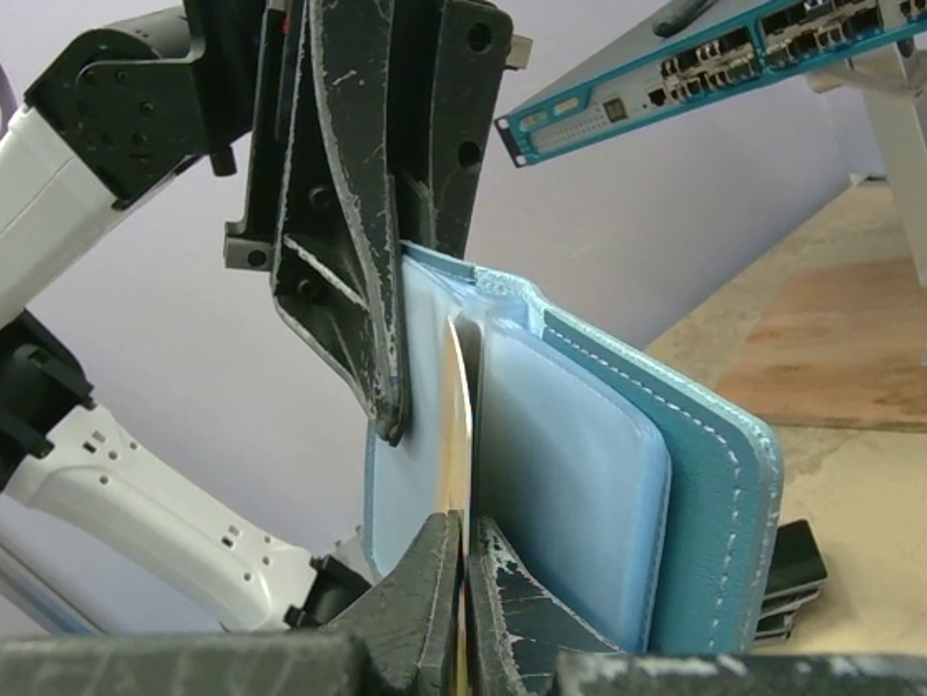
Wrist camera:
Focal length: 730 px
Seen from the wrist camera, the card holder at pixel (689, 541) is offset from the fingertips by 1.1 in to the right.
